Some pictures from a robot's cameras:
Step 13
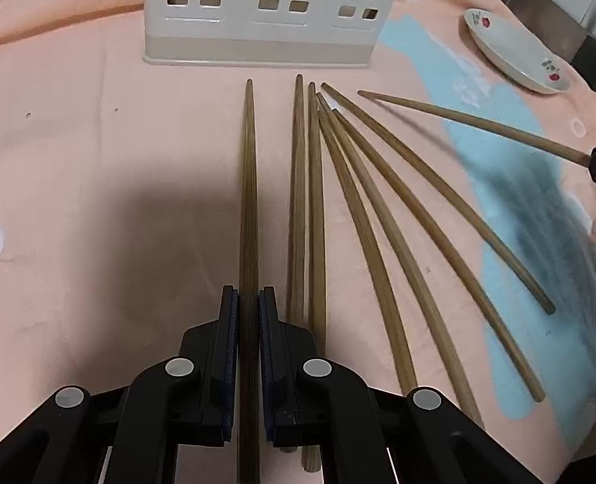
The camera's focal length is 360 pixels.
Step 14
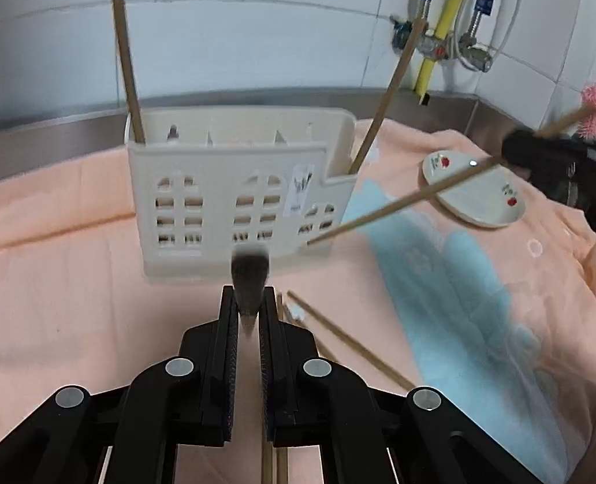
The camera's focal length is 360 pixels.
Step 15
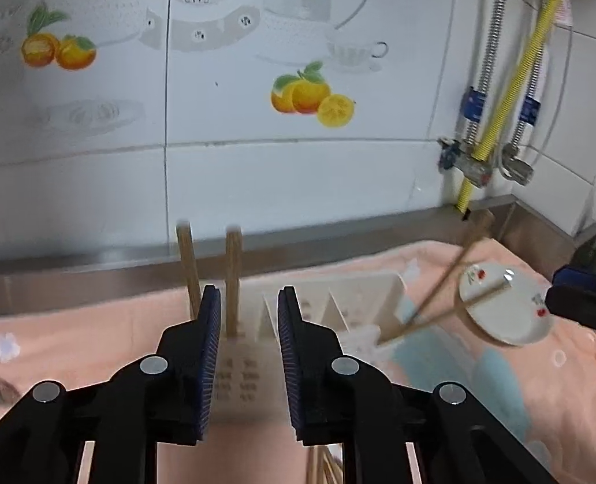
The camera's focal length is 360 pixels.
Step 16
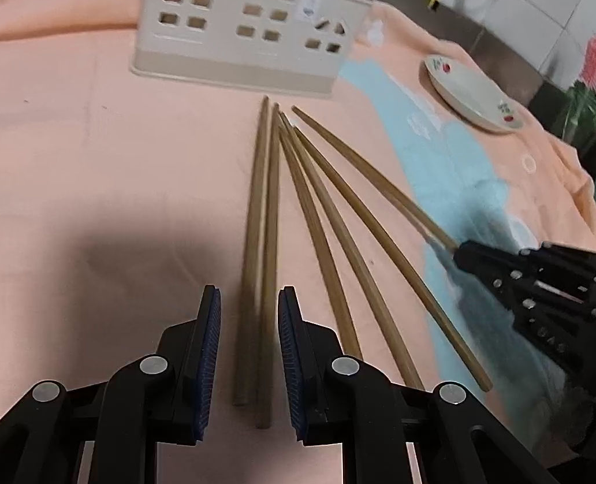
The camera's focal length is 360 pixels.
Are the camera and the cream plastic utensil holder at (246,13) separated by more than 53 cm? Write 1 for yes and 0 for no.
0

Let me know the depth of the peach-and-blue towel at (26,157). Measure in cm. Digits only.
16.2

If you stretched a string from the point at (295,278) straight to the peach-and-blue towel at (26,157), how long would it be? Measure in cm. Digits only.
17.6

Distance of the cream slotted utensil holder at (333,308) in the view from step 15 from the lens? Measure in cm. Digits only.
33.2

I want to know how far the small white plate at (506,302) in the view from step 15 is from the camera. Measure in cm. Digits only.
52.2

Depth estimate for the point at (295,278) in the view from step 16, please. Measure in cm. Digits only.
19.3

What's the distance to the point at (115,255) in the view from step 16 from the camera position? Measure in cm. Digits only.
15.8

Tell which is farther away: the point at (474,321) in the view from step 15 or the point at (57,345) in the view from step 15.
point at (474,321) in the view from step 15

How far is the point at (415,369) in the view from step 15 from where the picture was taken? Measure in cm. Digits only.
41.7

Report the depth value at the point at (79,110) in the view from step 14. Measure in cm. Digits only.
30.0

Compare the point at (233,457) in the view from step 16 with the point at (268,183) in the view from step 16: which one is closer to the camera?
point at (233,457) in the view from step 16

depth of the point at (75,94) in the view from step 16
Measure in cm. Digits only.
20.6

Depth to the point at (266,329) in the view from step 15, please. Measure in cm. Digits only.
30.7

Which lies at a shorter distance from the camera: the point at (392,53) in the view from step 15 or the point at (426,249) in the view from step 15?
point at (392,53) in the view from step 15

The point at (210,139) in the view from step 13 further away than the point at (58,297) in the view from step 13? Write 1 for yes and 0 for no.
1

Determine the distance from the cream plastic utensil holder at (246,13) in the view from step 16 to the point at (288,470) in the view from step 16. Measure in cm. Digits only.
29.0

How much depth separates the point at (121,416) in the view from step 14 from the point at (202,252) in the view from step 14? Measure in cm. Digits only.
23.6

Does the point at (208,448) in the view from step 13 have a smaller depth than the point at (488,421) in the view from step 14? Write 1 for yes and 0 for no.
1

